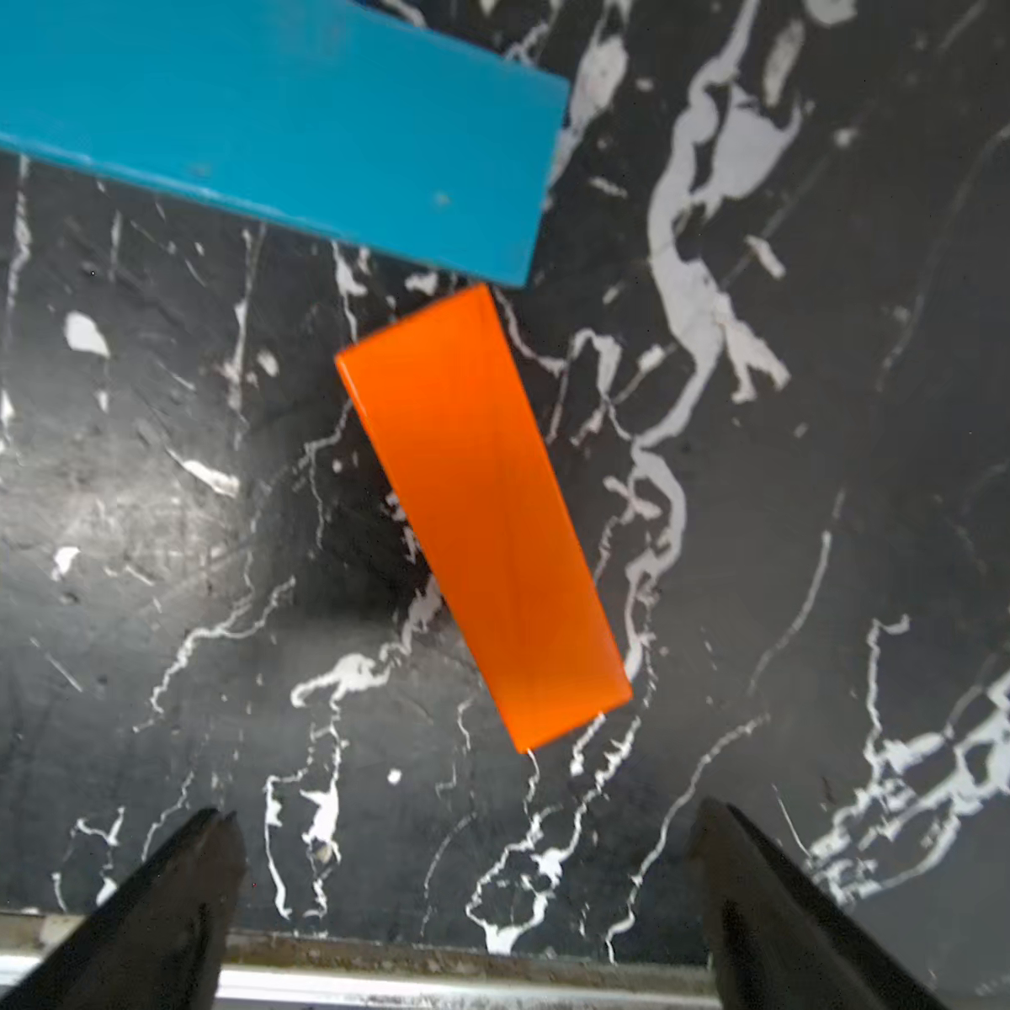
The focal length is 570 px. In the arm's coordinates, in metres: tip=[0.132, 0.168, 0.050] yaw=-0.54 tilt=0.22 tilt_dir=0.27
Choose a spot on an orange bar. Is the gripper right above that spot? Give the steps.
Orange bar: pixel (429, 376)
Going straight down, the gripper lands at: (451, 686)
Error right in the image ≈ -0.005 m
Error up in the image ≈ 0.068 m
Image right, in the arm's axes = (cos(yaw), sin(yaw)) = (cos(-0.54), sin(-0.54)) = (0.858, -0.514)
Image up, in the arm's axes = (-sin(yaw), cos(yaw)) = (0.514, 0.858)
Move = error right · image right + error up · image up = -0.005 · (0.858, -0.514) + 0.068 · (0.514, 0.858) = (0.031, 0.061) m
New position = tip + move = (0.132, 0.168) + (0.031, 0.061) = (0.163, 0.229) m
Distance to move = √(0.031² + 0.061²) = 0.068 m
Lined up (within 0.02 m)? 0.068 ≥ 0.02, so no
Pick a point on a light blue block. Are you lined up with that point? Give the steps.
Light blue block: pixel (305, 114)
Going straight down, the gripper lands at: (451, 686)
Error right in the image ≈ -0.023 m
Error up in the image ≈ 0.104 m
Image right, in the arm's axes = (cos(yaw), sin(yaw)) = (cos(-0.54), sin(-0.54)) = (0.858, -0.514)
Image up, in the arm's axes = (-sin(yaw), cos(yaw)) = (0.514, 0.858)
Move = error right · image right + error up · image up = -0.023 · (0.858, -0.514) + 0.104 · (0.514, 0.858) = (0.034, 0.101) m
New position = tip + move = (0.132, 0.168) + (0.034, 0.101) = (0.166, 0.269) m
Distance to move = √(0.034² + 0.101²) = 0.107 m
Lined up (within 0.02 m)? 0.107 ≥ 0.02, so no
